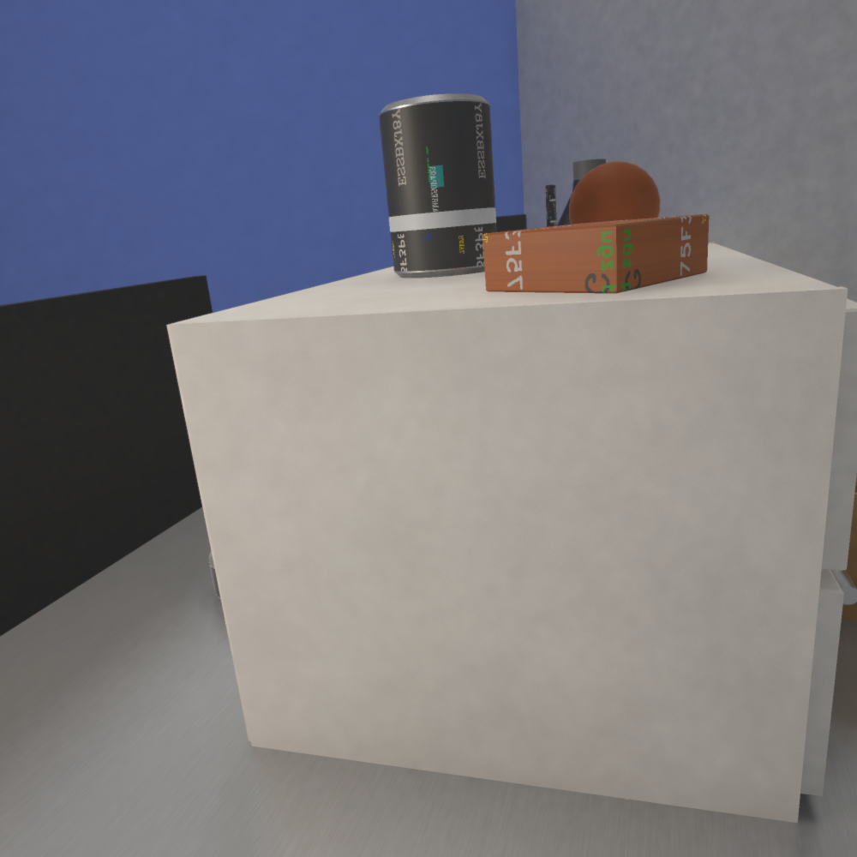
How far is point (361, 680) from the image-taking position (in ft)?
1.11

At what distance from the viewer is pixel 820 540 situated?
0.846ft

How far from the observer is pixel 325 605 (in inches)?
12.95

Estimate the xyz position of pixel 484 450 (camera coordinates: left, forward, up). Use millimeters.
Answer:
(-24, 283, -9)

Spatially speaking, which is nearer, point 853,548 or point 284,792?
point 284,792

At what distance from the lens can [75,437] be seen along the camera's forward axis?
717mm

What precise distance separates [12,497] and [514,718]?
0.56m

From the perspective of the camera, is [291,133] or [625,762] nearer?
[625,762]

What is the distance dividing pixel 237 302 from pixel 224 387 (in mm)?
3513

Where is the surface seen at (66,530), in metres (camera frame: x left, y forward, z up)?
(0.382, 0.708, -0.108)

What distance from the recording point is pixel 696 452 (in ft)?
0.85

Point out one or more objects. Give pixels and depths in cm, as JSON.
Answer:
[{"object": "can", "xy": [438, 183], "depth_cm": 42.6}]

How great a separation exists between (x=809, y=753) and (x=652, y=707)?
0.232 feet

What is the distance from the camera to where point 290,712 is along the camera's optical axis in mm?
356

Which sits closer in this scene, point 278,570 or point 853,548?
point 278,570

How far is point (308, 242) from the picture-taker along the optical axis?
3765 mm

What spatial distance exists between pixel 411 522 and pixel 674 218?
179mm

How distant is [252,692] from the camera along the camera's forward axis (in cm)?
35.9
